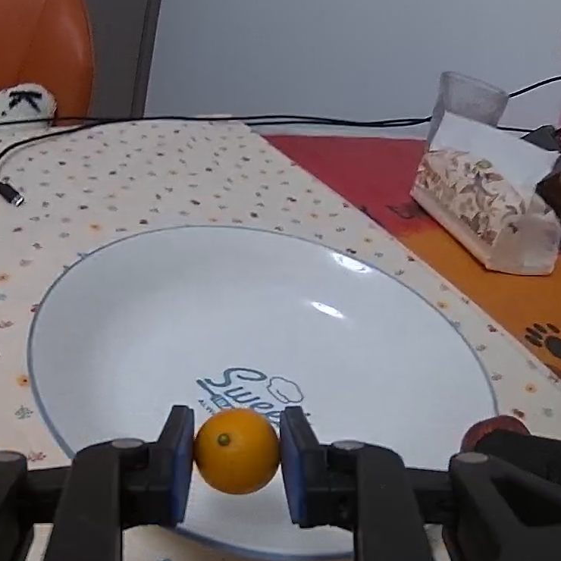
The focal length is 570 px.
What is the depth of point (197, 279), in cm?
30.2
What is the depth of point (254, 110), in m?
1.362
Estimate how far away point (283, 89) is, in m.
1.260
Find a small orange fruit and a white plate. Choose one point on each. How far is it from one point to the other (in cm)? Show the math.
Small orange fruit: pixel (236, 441), depth: about 13.6 cm
White plate: pixel (202, 318), depth: about 29.2 cm
Difference in the image plane: about 2.9 cm
Depth difference = 29.2 - 13.6 = 15.6 cm
Distance = sqrt(difference in the image plane^2 + depth difference^2) = sqrt(2.9^2 + 15.6^2) = 15.9 cm
